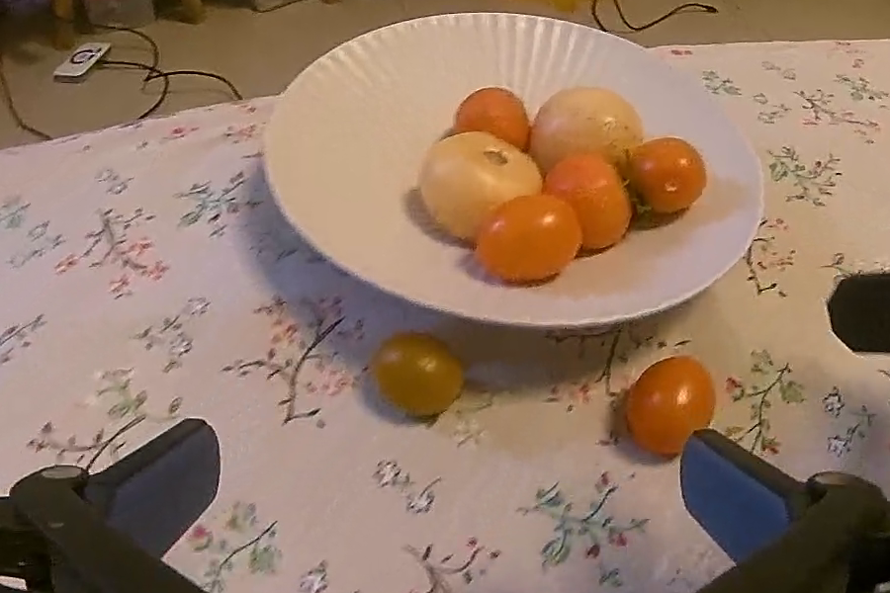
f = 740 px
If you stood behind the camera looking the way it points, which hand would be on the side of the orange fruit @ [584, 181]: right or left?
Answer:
Right.
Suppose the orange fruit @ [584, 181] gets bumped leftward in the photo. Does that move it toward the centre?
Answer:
Yes.
